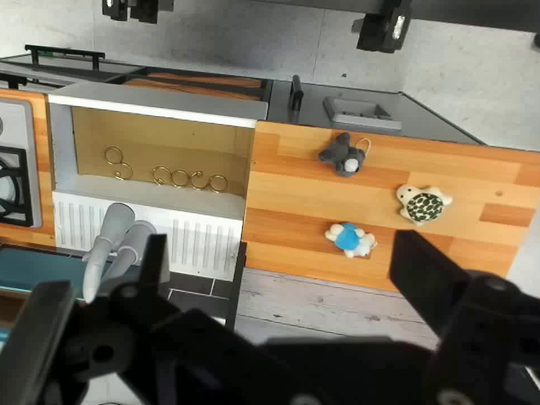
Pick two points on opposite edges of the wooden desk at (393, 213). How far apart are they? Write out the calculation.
Actual size ≈ 40.0 cm
Edges: (247, 197), (528, 228)
Apparent size = √((528 - 247)² + (228 - 197)²) = 283 px
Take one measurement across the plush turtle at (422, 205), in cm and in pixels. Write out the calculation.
Actual size ≈ 5.4 cm
Edges: (421, 224), (424, 187)
Apparent size = √((424 - 421)² + (224 - 187)²) = 37 px
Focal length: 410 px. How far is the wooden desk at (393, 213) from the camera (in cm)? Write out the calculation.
Distance = focal length × actual size / apparent size = 410 × 40.0 / 283 = 58.0 cm
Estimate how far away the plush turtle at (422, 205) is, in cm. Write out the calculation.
Distance = focal length × actual size / apparent size = 410 × 5.4 / 37 = 59.8 cm
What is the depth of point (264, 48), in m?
1.141
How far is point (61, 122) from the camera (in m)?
0.725
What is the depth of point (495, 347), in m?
0.085
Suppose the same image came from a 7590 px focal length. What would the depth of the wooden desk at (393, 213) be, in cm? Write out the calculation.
Distance = focal length × actual size / apparent size = 7590 × 40.0 / 283 = 1072.8 cm
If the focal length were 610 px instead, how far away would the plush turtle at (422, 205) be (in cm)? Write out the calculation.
Distance = focal length × actual size / apparent size = 610 × 5.4 / 37 = 89.0 cm
